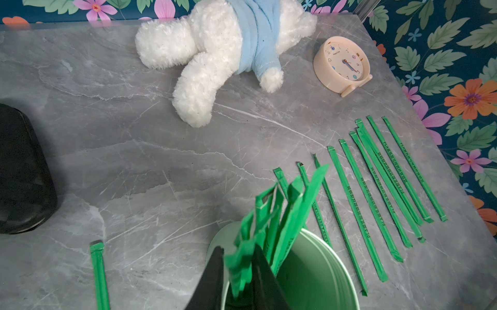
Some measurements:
* **the white plush toy at (214, 40) side relative to gripper (left/right):** Left
* **hand move to the beige clock at (342, 69):** Right by 232 millimeters, up by 75 millimeters and forward by 372 millimeters
* **the white plush toy at (214, 40) along-axis offset from the gripper tips:** 240 millimeters
